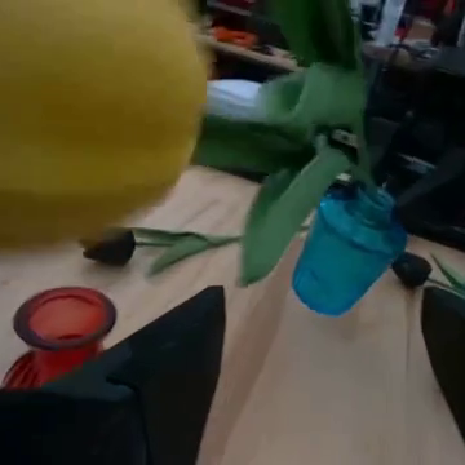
If I'm facing the camera, should I look to my left or right of the red vase located at (x=66, y=317) to find the blue vase located at (x=357, y=238)? left
If a tracker's offset is estimated x minus true x (rightward positive), and it put the estimate on the blue vase located at (x=357, y=238) when the truth was the red vase located at (x=66, y=317), is the offset positive or negative? positive
If an ultrasonic sensor beside the lens pinged both, which echo would return last: the red vase located at (x=66, y=317) or the blue vase located at (x=357, y=238)? the blue vase
